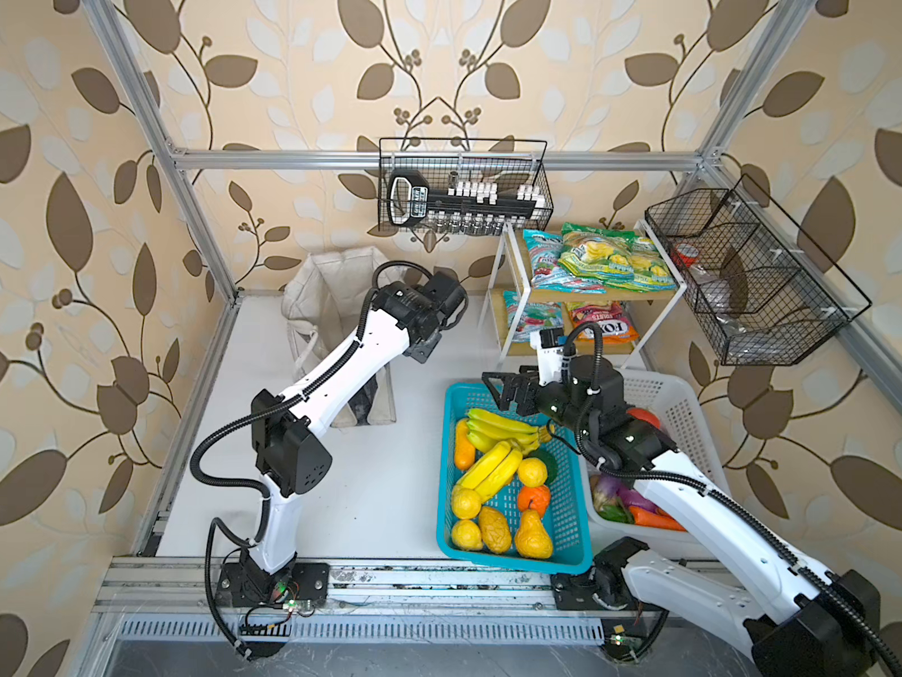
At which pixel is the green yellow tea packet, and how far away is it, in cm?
(588, 252), 75.7 cm
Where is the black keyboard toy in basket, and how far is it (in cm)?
(467, 204), 84.5 cm
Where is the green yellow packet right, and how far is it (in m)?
(651, 271), 0.762 m
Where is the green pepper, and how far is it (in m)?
(616, 511), 0.775 m
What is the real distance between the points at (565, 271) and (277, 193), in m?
0.698
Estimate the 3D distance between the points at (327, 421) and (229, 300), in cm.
88.9
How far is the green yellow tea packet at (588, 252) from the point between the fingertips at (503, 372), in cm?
26.8
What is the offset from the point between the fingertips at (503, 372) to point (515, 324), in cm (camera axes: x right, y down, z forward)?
3.4, -9.1, 4.0
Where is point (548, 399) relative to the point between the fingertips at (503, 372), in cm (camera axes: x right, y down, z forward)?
4.4, 3.2, -11.2
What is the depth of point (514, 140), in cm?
91.4
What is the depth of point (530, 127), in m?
0.892
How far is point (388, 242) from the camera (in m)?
1.128
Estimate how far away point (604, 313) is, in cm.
92.8
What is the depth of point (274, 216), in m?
1.065
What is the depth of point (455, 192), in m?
0.838
